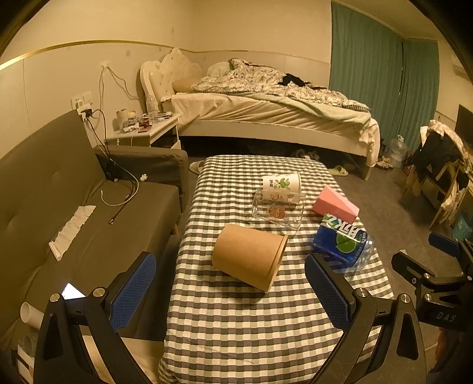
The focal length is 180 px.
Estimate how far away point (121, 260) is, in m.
0.506
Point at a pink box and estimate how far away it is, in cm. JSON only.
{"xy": [329, 201], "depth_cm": 33.5}
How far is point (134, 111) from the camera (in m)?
1.177
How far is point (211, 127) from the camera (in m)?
1.399
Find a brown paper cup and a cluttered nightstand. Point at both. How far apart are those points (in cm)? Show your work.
Brown paper cup: at (247, 253), depth ≈ 22.4 cm
Cluttered nightstand: at (166, 131), depth ≈ 116.0 cm
Offset in the image plane ≈ 73.3 cm
Depth offset = 116.0 - 22.4 = 93.6 cm
Straight-line distance = √(offset in the image plane² + depth offset²) = √(73.3² + 93.6²) = 118.9 cm
